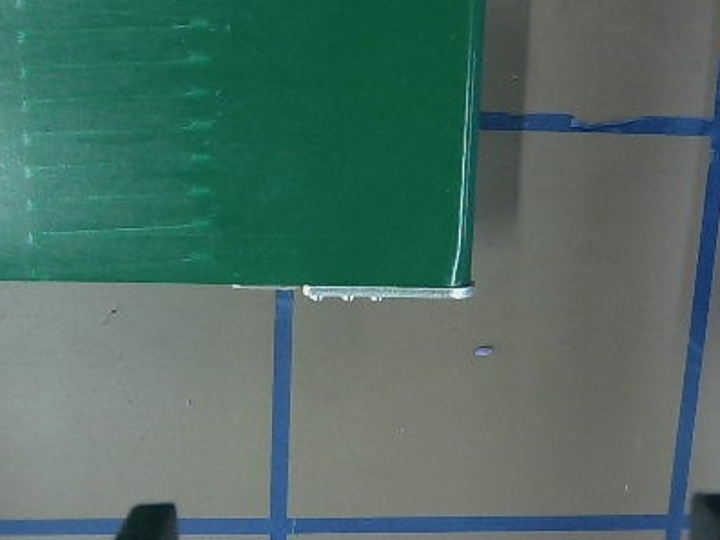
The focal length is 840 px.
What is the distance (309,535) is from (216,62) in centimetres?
28.6

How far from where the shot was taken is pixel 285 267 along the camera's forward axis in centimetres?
39.2

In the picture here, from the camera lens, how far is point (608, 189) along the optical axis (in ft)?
1.513

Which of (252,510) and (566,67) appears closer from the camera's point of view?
(566,67)

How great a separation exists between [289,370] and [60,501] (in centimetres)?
15.1

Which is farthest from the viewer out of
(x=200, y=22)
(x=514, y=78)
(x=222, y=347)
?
(x=222, y=347)

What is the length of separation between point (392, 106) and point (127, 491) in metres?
0.275

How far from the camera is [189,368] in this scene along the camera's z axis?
1.558ft

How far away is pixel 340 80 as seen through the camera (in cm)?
37.2

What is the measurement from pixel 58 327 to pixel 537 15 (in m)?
0.309

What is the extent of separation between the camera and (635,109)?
1.477 feet

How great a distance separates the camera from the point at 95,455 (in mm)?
486

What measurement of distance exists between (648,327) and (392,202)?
0.190 m

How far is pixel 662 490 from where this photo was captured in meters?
0.513

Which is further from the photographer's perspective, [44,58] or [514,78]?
[514,78]

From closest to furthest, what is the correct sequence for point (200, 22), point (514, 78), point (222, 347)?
point (200, 22) < point (514, 78) < point (222, 347)

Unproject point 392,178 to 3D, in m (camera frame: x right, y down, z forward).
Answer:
(0.015, -0.042, 0.385)

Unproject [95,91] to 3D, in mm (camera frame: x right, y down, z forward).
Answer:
(-117, -79, 367)

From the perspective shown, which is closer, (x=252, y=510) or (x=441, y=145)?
(x=441, y=145)

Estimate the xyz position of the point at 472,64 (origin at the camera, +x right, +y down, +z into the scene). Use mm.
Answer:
(51, -93, 374)

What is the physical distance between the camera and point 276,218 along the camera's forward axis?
1.267 ft

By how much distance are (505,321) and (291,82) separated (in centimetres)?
19.3

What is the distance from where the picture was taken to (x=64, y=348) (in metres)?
0.468
